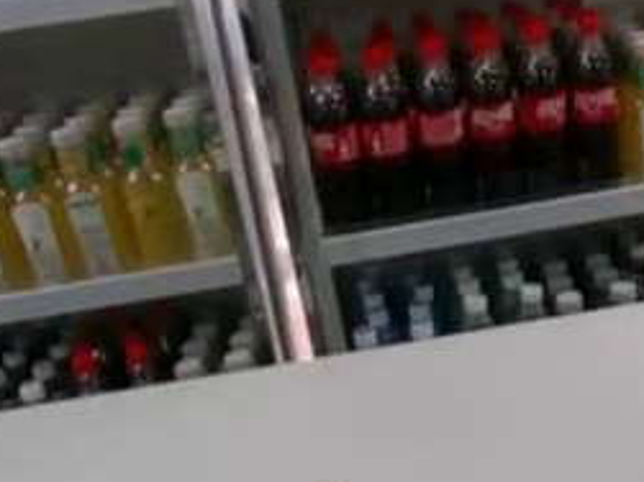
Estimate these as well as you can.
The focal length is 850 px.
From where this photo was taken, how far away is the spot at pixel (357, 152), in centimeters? 115.5 cm.
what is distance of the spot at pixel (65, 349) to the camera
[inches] 54.4 in.
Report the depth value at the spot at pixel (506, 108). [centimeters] 112.5 cm.
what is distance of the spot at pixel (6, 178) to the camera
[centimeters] 124.1 cm.
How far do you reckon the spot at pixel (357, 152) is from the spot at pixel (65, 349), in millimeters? 567 mm.
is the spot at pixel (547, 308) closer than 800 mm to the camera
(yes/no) No.
